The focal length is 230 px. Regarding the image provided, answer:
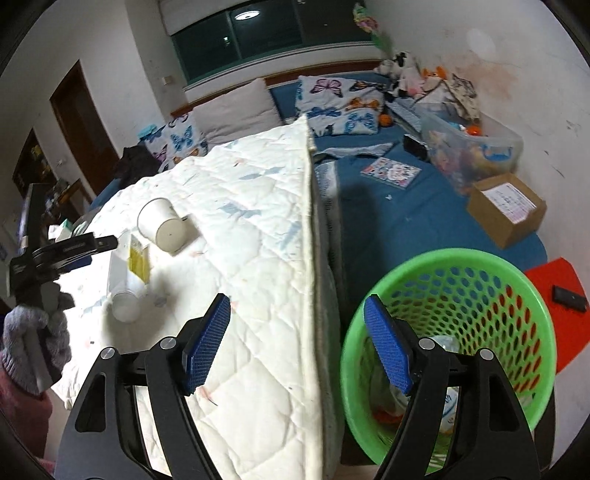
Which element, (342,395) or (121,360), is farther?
(342,395)

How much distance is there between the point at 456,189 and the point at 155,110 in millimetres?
2276

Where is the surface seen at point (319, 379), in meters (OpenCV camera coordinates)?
(0.018, 0.113, 0.155)

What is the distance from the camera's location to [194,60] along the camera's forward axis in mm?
1741

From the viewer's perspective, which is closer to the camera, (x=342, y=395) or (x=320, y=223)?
(x=342, y=395)

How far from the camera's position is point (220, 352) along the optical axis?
0.607ft

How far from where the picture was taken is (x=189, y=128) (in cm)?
146.8

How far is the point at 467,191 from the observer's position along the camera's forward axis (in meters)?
0.64

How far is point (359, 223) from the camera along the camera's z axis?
2.295 feet

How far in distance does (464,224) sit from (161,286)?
786 millimetres

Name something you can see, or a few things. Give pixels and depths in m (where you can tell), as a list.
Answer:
- dark remote (570, 298)
- cardboard box (505, 210)
- red stool (546, 281)
- blue sheet (387, 213): 0.694 m
- green basket (461, 258): 0.229 m
- white quilt (258, 228): 0.297 m

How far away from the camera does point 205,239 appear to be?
31.1 cm

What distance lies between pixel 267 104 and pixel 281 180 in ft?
4.26

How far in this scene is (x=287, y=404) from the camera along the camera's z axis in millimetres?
141

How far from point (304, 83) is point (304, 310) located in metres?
1.55

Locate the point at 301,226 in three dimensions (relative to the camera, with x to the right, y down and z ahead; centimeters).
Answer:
(0.5, -1.4, 27.9)

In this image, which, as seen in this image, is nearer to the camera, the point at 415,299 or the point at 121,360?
the point at 121,360

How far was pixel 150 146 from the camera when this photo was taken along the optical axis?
5.037 ft
